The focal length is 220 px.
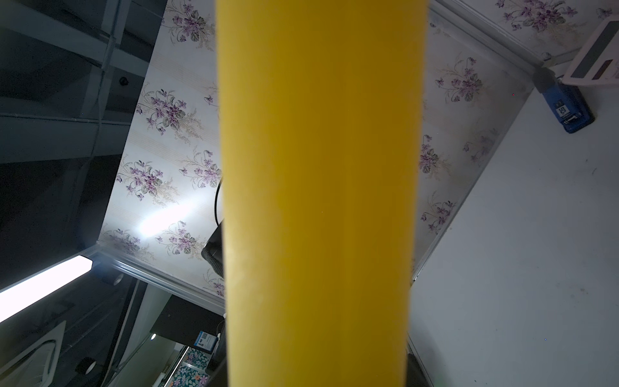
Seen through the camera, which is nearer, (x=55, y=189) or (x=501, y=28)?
(x=501, y=28)

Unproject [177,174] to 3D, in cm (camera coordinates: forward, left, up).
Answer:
(67.0, 41.4, 5.0)

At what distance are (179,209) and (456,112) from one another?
2.909ft

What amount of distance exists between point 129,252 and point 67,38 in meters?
1.907

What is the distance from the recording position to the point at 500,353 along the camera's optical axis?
368mm

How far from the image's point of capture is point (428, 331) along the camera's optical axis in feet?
1.699

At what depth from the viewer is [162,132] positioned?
64.2 cm

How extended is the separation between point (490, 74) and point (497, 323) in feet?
1.955

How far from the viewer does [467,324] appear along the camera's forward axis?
1.444ft

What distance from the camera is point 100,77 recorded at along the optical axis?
77.70 inches

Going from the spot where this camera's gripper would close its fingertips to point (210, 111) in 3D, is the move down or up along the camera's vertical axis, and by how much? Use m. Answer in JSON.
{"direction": "up", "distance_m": 0.271}

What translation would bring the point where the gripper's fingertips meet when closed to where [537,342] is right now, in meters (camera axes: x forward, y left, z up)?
(0.234, -0.343, -0.163)

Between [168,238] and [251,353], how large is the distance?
31.32 inches

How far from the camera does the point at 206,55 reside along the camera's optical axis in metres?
0.602

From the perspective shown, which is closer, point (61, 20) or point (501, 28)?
point (501, 28)

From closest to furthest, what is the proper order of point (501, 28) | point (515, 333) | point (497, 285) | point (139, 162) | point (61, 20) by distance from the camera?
point (515, 333)
point (497, 285)
point (501, 28)
point (139, 162)
point (61, 20)

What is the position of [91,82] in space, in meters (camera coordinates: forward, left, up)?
(1.924, 1.955, 0.908)

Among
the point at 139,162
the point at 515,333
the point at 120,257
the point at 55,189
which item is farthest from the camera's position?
the point at 55,189

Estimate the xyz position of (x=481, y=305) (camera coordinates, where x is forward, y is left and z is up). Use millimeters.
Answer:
(430, -336, -211)

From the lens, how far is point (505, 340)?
36.9 centimetres

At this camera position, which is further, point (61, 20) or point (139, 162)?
point (61, 20)

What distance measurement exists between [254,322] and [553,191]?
57.3 centimetres

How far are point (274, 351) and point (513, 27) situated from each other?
80.3cm

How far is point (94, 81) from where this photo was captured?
194.3 centimetres

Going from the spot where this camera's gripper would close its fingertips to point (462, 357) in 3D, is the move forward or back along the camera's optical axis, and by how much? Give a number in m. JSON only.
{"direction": "forward", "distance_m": 0.327}

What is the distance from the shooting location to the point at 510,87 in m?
0.613

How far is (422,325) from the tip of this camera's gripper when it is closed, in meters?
0.587
